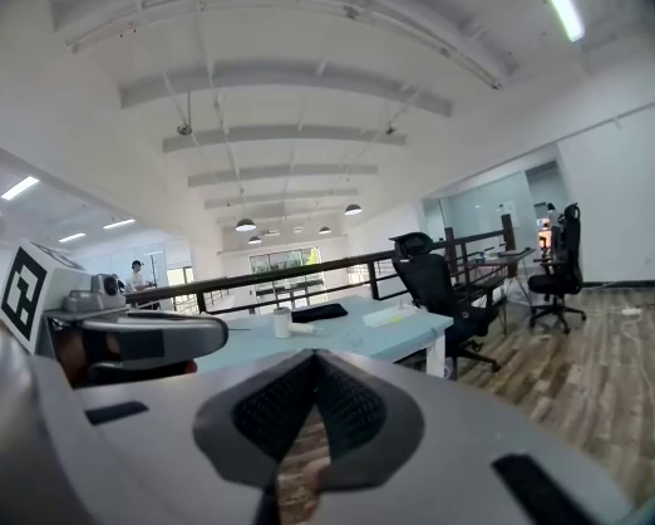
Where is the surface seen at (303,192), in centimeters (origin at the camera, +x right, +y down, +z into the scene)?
(-76.4, -219.5, 569.0)

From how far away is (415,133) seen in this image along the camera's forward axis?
12.978 feet

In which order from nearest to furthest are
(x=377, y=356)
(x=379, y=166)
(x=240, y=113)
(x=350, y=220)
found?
(x=377, y=356), (x=240, y=113), (x=379, y=166), (x=350, y=220)

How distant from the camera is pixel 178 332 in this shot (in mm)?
99

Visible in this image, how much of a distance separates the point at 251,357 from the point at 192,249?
5.561m

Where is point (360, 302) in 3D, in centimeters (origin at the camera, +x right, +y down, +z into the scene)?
(20.1, 23.9, 112.5)

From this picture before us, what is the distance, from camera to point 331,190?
589.7 centimetres

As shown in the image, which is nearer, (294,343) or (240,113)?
(294,343)

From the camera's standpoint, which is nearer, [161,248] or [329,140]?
[329,140]

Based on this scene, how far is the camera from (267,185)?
4999mm

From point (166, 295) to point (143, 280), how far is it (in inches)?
185.74

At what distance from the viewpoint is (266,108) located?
2.627 m

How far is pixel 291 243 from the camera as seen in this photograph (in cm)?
625.5

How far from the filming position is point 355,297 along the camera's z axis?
1.284 metres

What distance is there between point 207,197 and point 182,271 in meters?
2.347

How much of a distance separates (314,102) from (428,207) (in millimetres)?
4188

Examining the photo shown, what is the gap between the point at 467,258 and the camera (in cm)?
211.5

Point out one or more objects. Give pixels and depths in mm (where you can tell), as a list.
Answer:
- roll (282,324): 725 mm
- white block (390,315): 735 mm
- wood floor (616,369)
- chair (437,275): 1048 mm
